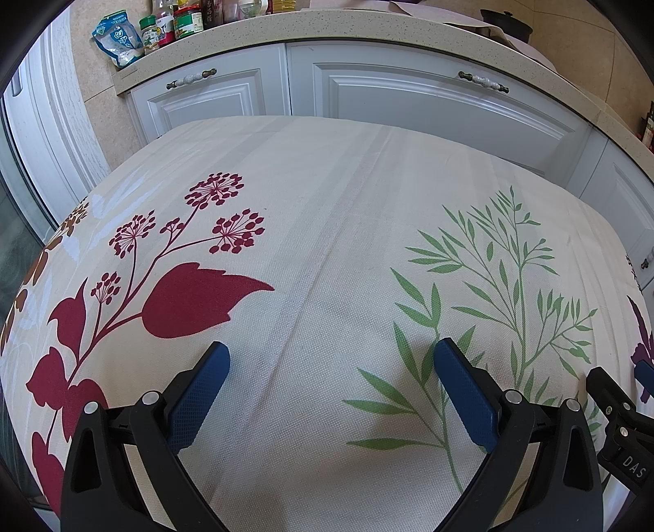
Please identify which of the point at [399, 218] and the point at [428, 175] is nearest the camera.
A) the point at [428, 175]
B) the point at [399, 218]

B

What is the direct line distance between the point at [317, 237] and the point at [399, 218]?
A) 2.9 cm
B) 5.8 cm
C) 1.4 cm
D) 11.6 cm

B

Tell me how far into the scene the point at [198, 271] sits, measured from the camera.
A) 6.0 cm
B) 9.1 cm
C) 13.9 cm
D) 3.9 cm

C

Determine the distance from the point at [506, 319] to the point at [318, 443].
A) 11.8 cm
B) 7.3 cm

A

i need the depth for the point at [317, 237]
A) 15.3 cm
B) 31.2 cm

A

